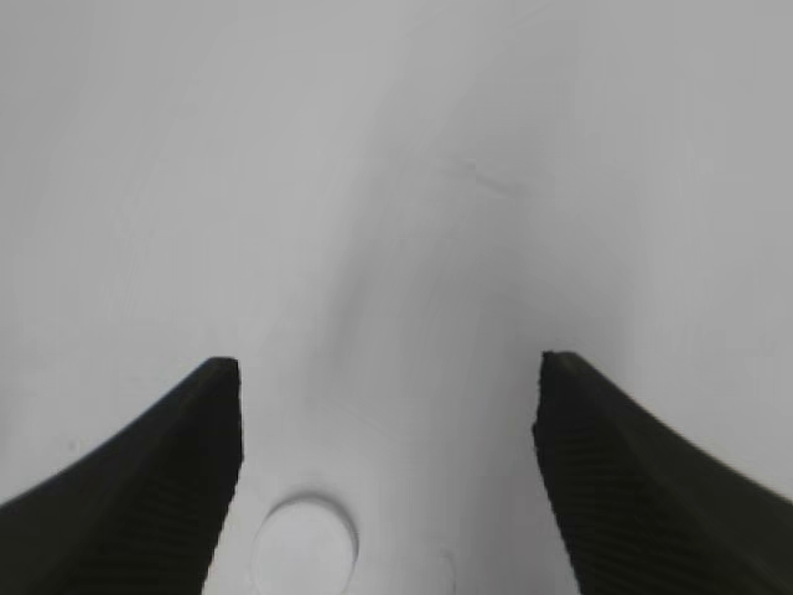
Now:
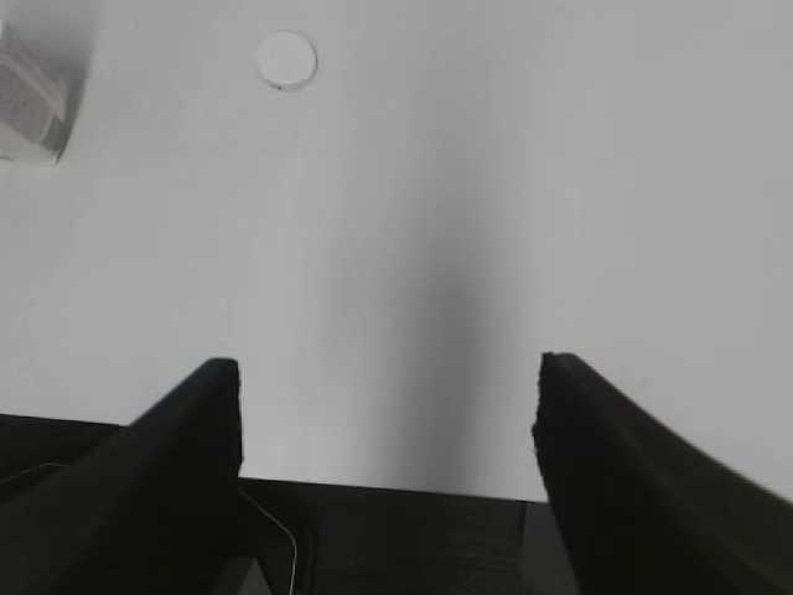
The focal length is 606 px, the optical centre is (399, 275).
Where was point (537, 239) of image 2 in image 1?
out of view
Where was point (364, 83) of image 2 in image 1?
out of view
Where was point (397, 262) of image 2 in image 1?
out of view
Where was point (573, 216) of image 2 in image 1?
out of view
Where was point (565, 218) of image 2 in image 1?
out of view
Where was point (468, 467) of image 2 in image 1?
out of view
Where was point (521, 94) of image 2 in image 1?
out of view
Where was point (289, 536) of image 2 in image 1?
out of view
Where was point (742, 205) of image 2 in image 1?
out of view
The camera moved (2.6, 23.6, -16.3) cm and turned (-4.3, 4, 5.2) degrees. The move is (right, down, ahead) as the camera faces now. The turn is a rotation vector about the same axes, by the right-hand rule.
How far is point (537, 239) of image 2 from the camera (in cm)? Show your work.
Match in image 1: out of view, so can't triangulate
Depth by eye ≈ 39.8 cm
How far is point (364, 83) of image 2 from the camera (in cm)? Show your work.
Match in image 1: out of view, so can't triangulate
Depth by eye ≈ 40.8 cm
